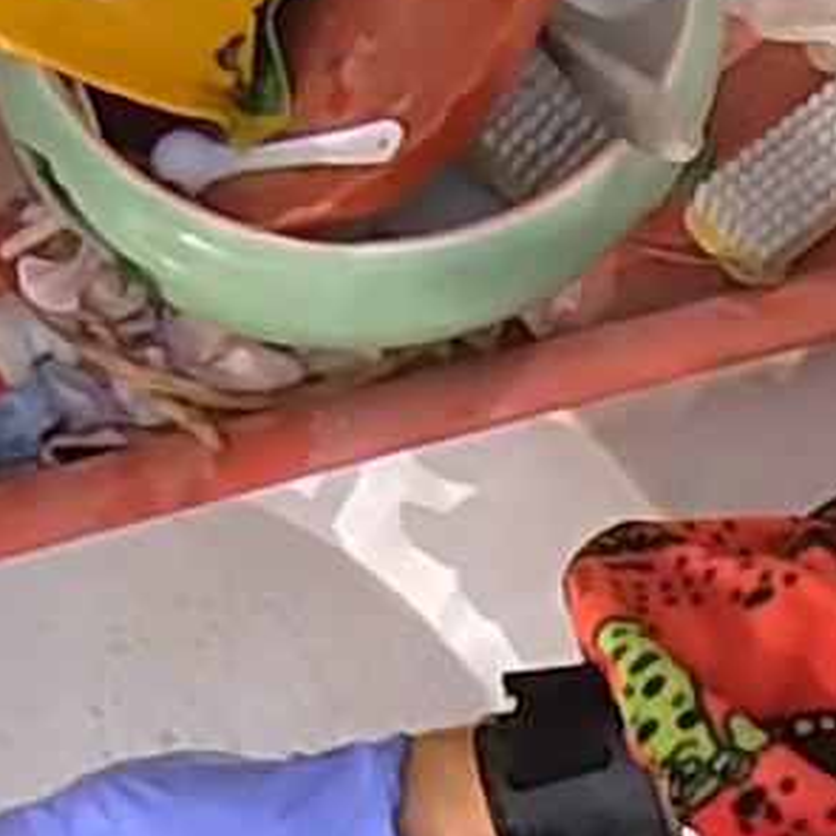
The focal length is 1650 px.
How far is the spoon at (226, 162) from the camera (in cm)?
44.3
